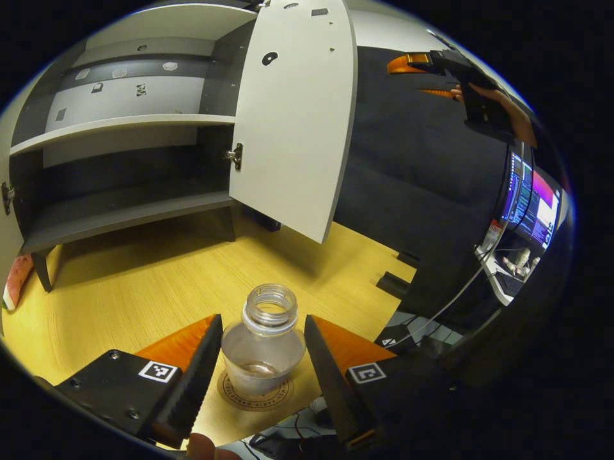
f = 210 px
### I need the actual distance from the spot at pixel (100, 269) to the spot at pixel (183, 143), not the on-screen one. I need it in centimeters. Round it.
43

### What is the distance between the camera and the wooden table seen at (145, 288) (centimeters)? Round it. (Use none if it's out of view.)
26

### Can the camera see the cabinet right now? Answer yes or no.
Yes.

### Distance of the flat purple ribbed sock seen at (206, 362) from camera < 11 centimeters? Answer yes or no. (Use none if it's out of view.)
none

